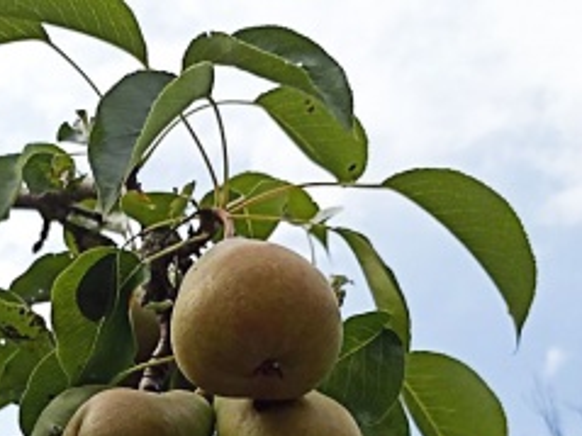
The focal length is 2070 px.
**What is the distance between the small unripe fruit at column 254, row 322 and the spot at column 305, row 118, measured point to point? Reply in plain English.**
About 6.3 inches.

**Compare the depth of the spot at column 76, row 342 and the small unripe fruit at column 254, row 322. Which is farther? Reply in plain English.**
The farther one is the spot at column 76, row 342.

**Distance of the spot at column 305, row 118 from the lens? Reply in plain English.**
I'd estimate 32.3 inches.

**Need depth of the spot at column 84, row 349 from the camera. Reply in plain English.**
I'd estimate 31.5 inches.

**how far away is the spot at column 76, row 342 from the spot at column 247, row 393
Reply in plain English.**
Around 4.3 inches, point to point.

**How far off is the spot at column 247, row 393 from whoever took this picture? Reply in plain English.**
Its depth is about 28.1 inches.

